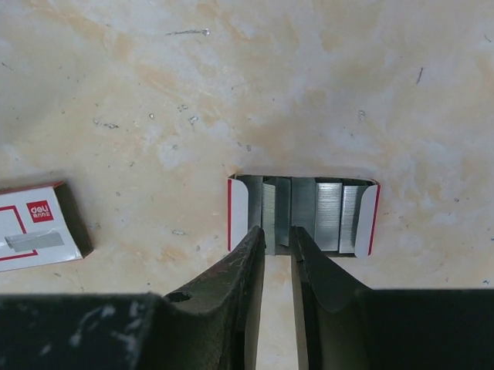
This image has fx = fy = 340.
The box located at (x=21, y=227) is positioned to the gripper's left.
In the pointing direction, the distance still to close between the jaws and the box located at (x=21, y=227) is 0.006 m.
